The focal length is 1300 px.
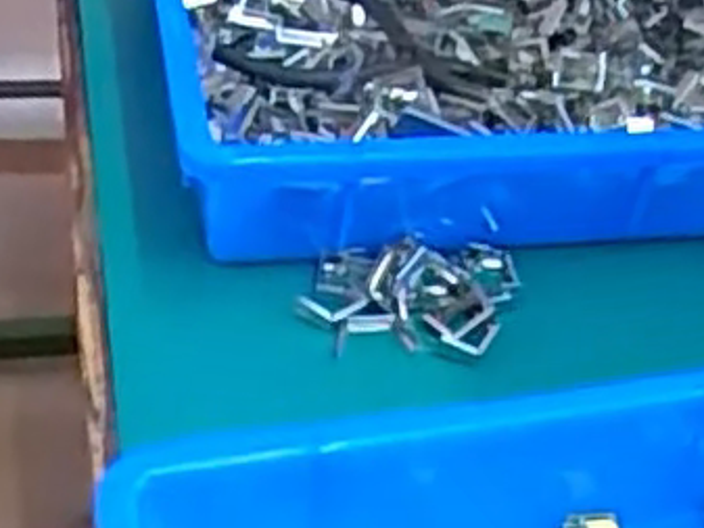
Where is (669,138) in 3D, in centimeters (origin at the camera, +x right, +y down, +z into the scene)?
(12.2, -4.8, 49.3)

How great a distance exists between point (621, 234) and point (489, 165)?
8.5 centimetres

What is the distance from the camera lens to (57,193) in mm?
1573

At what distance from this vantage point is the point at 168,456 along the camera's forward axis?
0.35 meters

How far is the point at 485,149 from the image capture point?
1.561ft

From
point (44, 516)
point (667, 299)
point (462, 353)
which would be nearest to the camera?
point (462, 353)

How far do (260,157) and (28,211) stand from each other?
1163 mm

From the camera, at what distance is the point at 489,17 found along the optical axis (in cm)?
57.7

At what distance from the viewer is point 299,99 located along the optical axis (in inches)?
20.46

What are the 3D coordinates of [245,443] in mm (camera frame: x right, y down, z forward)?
(-29, 49, 364)

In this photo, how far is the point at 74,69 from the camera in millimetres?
580

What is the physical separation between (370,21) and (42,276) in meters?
1.04

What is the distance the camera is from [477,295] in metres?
0.50

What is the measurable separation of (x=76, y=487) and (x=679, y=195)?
874 millimetres

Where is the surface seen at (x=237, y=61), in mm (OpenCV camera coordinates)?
(-46, -82, 533)

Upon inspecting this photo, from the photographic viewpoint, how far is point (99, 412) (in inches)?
18.14

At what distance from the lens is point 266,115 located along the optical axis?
518 millimetres

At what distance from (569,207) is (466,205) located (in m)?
0.04

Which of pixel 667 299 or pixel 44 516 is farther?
pixel 44 516

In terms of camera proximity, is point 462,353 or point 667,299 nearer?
point 462,353

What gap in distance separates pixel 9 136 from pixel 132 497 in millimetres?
1399

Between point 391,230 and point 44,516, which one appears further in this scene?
point 44,516

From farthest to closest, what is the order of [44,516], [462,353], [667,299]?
[44,516] → [667,299] → [462,353]
